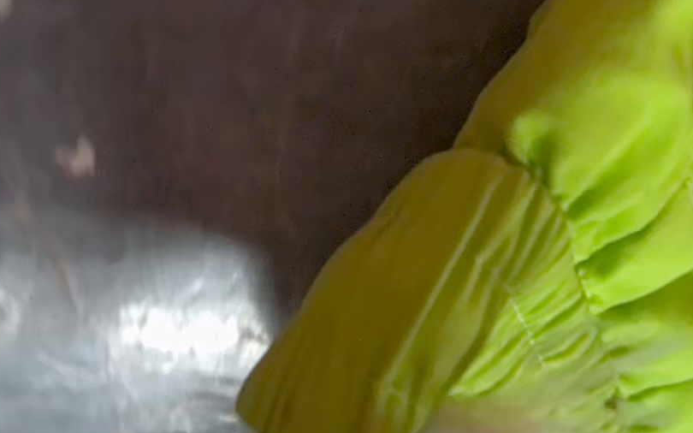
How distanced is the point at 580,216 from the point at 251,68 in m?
0.071

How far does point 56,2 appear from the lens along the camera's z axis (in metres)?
0.098

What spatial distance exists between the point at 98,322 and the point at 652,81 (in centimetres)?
12.0

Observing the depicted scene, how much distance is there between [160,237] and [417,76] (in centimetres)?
6.1

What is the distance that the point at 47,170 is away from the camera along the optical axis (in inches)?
4.26

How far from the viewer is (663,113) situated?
0.113 meters

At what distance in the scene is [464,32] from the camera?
12.2 centimetres

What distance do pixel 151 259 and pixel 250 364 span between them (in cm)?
3.3

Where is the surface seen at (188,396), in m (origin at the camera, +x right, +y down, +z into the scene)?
(-0.034, 0.035, 0.135)

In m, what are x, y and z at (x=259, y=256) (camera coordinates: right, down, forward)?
(-0.018, 0.007, 0.128)

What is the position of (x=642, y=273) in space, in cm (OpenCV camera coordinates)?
(6.5, 1.1, 12.7)

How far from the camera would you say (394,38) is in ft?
0.386

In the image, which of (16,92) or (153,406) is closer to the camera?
(16,92)

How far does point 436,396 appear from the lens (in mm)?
95

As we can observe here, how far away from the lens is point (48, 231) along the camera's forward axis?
0.113 metres

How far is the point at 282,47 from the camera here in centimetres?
11.2

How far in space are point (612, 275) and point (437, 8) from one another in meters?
0.065

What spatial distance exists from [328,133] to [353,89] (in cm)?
1.0

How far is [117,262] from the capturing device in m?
0.119
